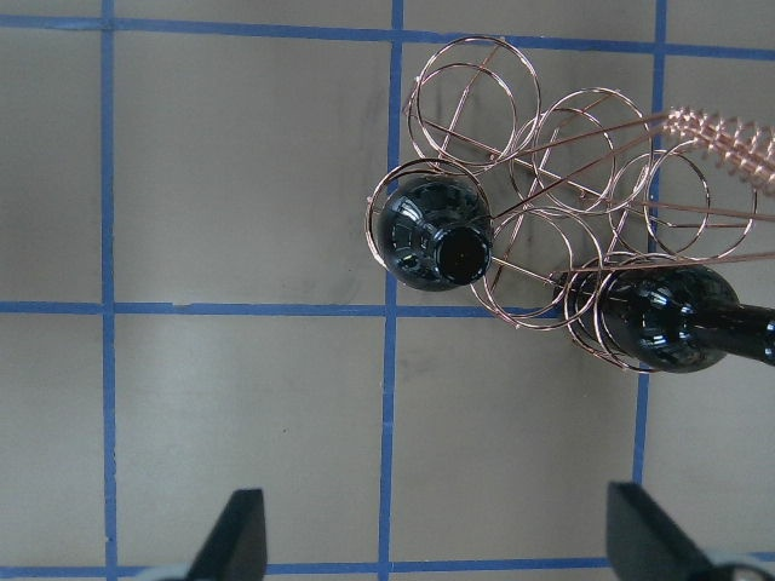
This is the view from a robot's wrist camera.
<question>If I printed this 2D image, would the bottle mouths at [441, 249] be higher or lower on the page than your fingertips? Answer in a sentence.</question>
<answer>In the 2D image, the bottle mouths at [441, 249] appears higher than the fingertips.</answer>
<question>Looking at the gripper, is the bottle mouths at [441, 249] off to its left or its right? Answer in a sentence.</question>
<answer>Measured against the claw, the bottle mouths at [441, 249] lies right.</answer>
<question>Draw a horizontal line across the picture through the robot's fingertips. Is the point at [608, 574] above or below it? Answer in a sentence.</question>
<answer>In the picture, the point at [608, 574] is below the robot's fingertips.</answer>
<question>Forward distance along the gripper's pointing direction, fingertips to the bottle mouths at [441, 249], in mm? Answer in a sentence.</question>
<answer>The remaining forward travel before the fingers are even with the bottle mouths at [441, 249] is 91 millimetres.</answer>
